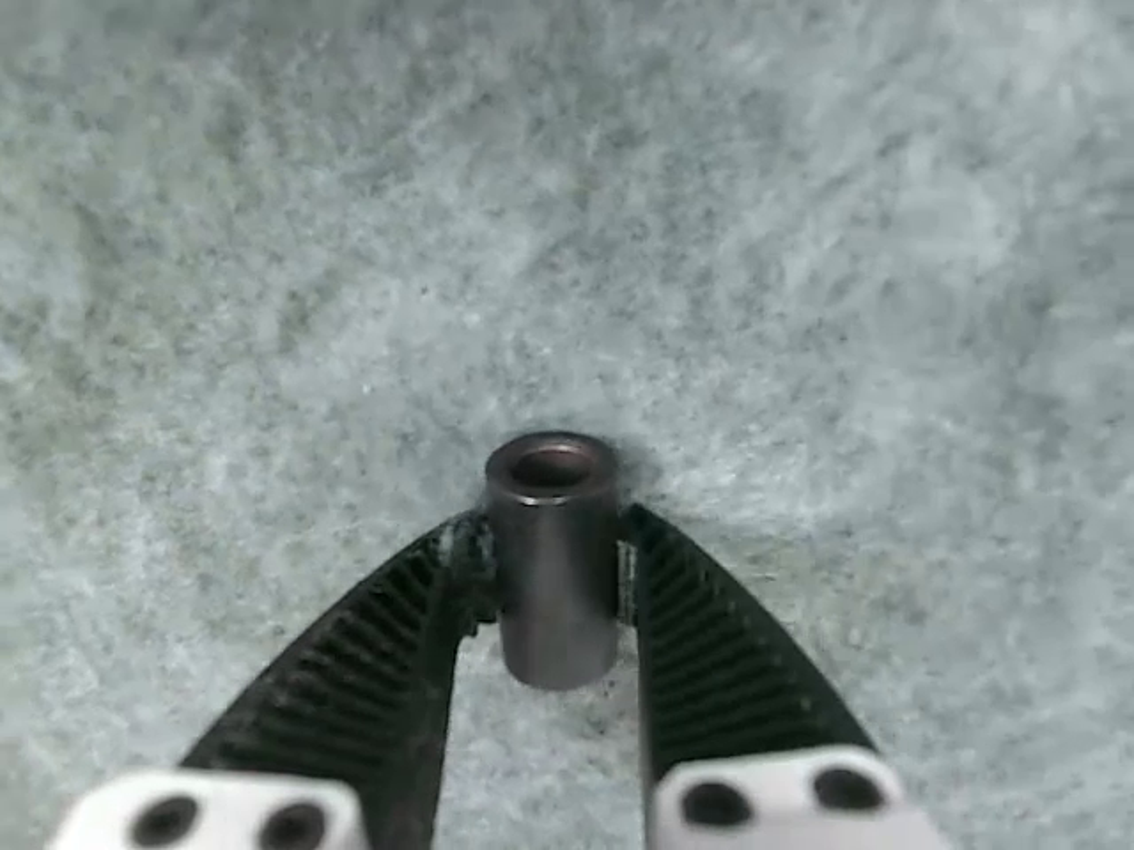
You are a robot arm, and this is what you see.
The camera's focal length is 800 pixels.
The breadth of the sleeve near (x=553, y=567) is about 1.7 cm.
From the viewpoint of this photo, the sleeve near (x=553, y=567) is 10.6 cm away.
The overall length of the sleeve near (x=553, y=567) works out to 3.8 cm.
